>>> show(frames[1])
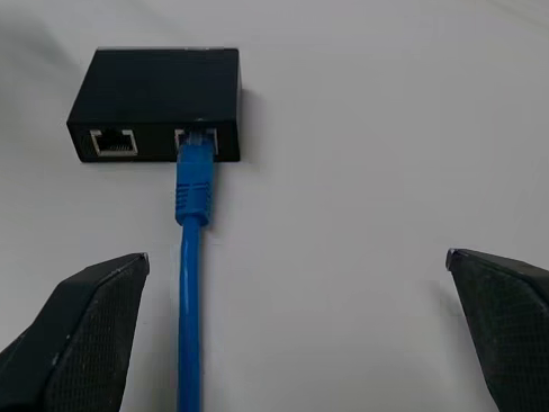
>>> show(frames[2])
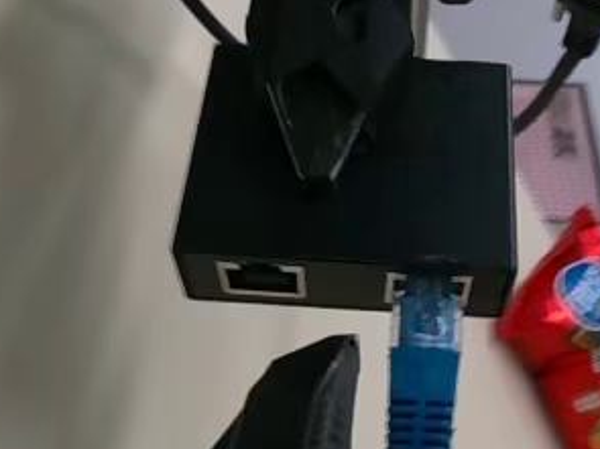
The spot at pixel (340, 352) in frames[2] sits 9 cm from the camera.
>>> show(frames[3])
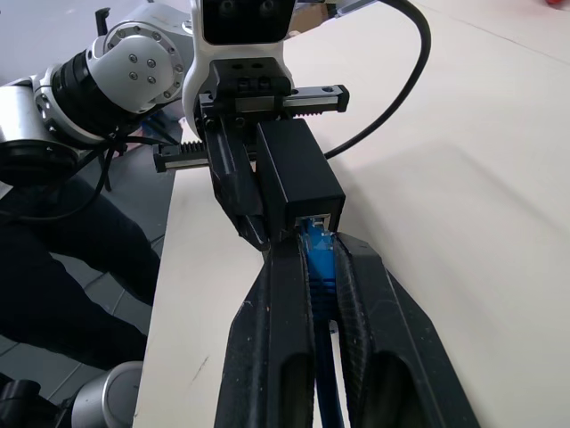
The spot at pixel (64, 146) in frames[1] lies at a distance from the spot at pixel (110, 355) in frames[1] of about 11 cm.
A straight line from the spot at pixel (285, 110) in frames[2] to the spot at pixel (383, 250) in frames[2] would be 3 cm long.
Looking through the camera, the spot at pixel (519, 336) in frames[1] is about 8 cm away.
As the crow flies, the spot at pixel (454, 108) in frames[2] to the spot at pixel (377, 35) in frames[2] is 2 cm.
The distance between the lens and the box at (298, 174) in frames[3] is 12 cm.
